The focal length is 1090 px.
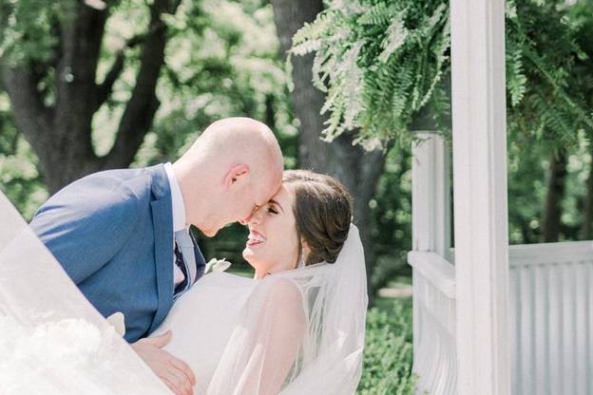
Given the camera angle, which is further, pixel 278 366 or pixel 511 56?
pixel 511 56

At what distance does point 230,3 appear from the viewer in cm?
1340

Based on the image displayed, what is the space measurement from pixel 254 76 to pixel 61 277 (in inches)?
441

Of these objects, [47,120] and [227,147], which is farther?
[47,120]

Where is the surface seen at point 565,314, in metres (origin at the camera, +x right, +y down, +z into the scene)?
(1.45, 0.63, 5.80)

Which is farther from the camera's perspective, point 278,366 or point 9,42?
point 9,42

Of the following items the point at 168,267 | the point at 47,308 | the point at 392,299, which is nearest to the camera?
the point at 47,308

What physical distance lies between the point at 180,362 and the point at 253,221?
1.70 feet

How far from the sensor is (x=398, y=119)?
14.6ft

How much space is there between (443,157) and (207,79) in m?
8.44

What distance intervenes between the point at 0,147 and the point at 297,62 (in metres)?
9.21

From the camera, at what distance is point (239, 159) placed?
3.08 m

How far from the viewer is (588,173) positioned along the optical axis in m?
15.5

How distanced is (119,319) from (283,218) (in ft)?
2.29

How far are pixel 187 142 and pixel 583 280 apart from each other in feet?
26.8

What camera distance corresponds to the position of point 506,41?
4353 mm

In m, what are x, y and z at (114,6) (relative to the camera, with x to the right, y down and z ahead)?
(-1.82, -1.91, 10.95)

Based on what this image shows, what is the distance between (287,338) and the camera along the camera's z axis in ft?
10.3

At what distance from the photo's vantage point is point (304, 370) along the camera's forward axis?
3269mm

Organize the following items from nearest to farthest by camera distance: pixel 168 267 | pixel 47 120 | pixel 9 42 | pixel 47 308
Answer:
pixel 47 308 → pixel 168 267 → pixel 9 42 → pixel 47 120

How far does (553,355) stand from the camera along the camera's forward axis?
5.76 meters

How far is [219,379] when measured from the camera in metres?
3.12

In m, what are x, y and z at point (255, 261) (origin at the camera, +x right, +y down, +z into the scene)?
(-0.13, 0.20, 3.34)
